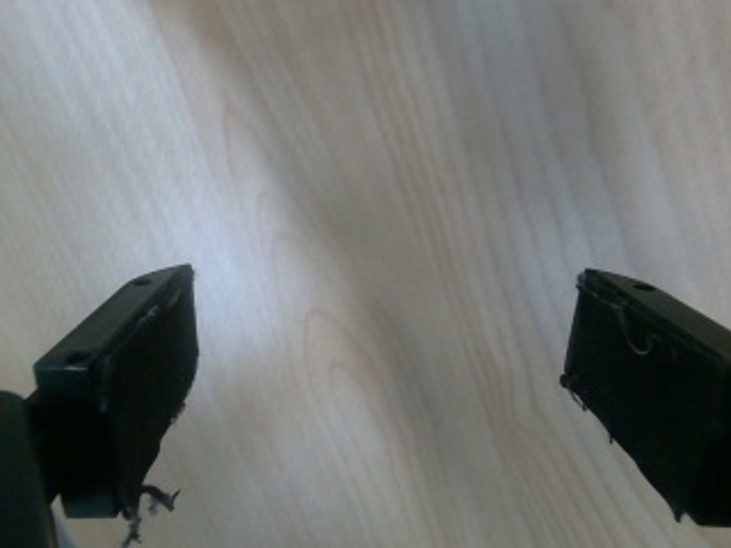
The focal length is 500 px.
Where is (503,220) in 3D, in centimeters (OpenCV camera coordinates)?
(4.8, -1.9, 17.7)

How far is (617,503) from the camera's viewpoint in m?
0.202

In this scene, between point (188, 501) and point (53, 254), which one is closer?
point (53, 254)

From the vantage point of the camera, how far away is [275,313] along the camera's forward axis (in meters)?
0.177

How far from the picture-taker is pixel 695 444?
0.237 ft

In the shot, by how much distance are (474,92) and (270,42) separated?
0.069 m

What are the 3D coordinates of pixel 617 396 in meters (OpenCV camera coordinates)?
(0.043, 0.021, 0.088)

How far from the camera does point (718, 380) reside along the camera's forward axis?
68mm

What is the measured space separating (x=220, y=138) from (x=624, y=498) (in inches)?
8.11

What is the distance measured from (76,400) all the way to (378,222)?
124 mm

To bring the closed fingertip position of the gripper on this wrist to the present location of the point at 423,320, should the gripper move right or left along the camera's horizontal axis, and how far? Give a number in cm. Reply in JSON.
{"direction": "right", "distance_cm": 1.9}

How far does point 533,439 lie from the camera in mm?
195

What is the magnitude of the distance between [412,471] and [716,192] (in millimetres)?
148

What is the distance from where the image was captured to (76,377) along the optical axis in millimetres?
61

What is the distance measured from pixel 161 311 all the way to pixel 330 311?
0.099 metres

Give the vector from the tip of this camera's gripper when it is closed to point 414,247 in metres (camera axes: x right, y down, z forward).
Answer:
(0.016, -0.016, 0.064)

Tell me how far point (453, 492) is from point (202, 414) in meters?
0.102

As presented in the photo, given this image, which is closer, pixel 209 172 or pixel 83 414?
pixel 83 414

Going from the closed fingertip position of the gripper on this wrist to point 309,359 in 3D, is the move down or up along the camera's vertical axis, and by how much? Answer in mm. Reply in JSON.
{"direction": "down", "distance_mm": 25}

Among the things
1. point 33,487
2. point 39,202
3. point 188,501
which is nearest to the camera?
point 33,487

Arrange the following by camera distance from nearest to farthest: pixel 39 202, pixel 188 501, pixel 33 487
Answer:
pixel 33 487, pixel 39 202, pixel 188 501

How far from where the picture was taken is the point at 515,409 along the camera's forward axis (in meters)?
0.192

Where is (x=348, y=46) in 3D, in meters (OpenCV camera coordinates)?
(-0.006, -0.075, 0.163)

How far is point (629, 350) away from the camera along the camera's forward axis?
8.5cm

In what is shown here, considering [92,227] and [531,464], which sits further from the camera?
[531,464]

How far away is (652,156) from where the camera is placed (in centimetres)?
17.6

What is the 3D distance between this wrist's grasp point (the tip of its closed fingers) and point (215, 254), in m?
0.081
